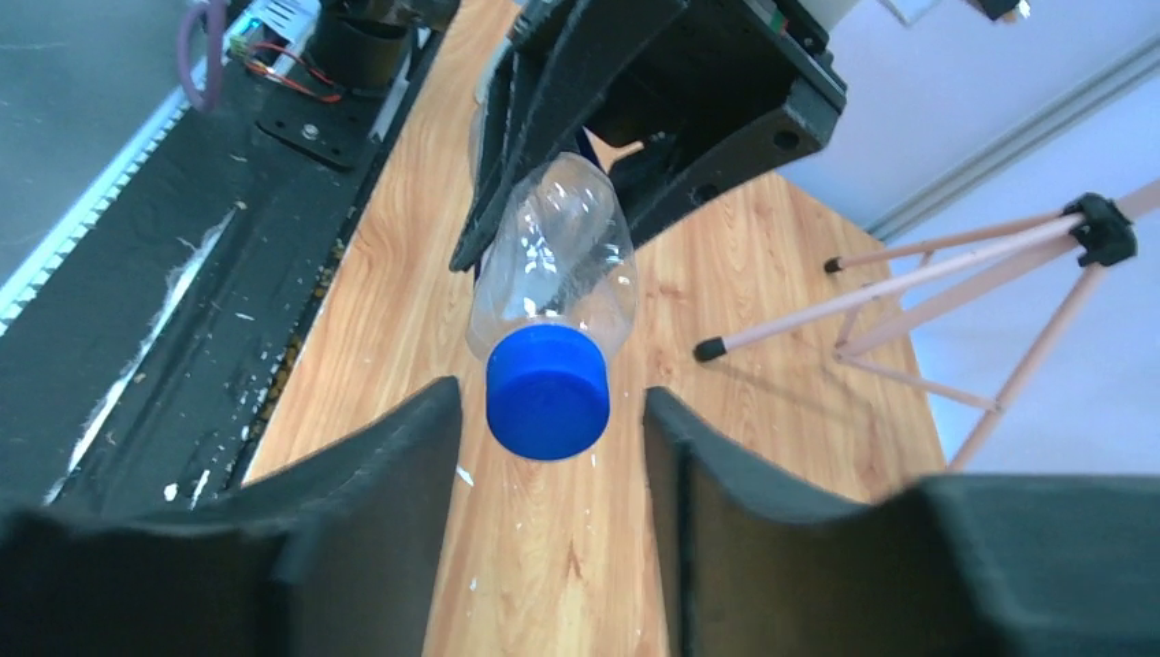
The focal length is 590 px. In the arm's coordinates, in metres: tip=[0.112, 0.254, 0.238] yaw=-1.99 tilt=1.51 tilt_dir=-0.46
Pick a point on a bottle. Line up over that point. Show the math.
Bottle: at (553, 304)
Going straight down, the gripper lands at: (550, 396)
Offset right in the picture ≈ -0.005 m
Offset up in the picture ≈ 0.022 m
Picture right, in the arm's axes = (cos(yaw), sin(yaw)) = (cos(-1.99), sin(-1.99)) = (-0.407, -0.913)
Picture up, in the arm's axes = (-sin(yaw), cos(yaw)) = (0.913, -0.407)
Move = offset right × picture right + offset up × picture up = -0.005 × (-0.407, -0.913) + 0.022 × (0.913, -0.407) = (0.022, -0.004) m
New position = tip + move = (0.112, 0.254) + (0.022, -0.004) = (0.134, 0.250) m
Length of the move = √(0.022² + (-0.004)²) = 0.022 m
Already lined up (within 0.02 m)? 0.022 ≥ 0.02, so no
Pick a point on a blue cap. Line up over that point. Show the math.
Blue cap: at (549, 407)
Going straight down, the gripper lands at: (550, 396)
Offset right in the picture ≈ -0.007 m
Offset up in the picture ≈ -0.010 m
Picture right, in the arm's axes = (cos(yaw), sin(yaw)) = (cos(-1.99), sin(-1.99)) = (-0.407, -0.913)
Picture up, in the arm's axes = (-sin(yaw), cos(yaw)) = (0.913, -0.407)
Move = offset right × picture right + offset up × picture up = -0.007 × (-0.407, -0.913) + (-0.010) × (0.913, -0.407) = (-0.006, 0.010) m
New position = tip + move = (0.112, 0.254) + (-0.006, 0.010) = (0.106, 0.264) m
Length of the move = √((-0.006)² + 0.010²) = 0.012 m
Already lined up (within 0.02 m)? 0.012 < 0.02, so yes
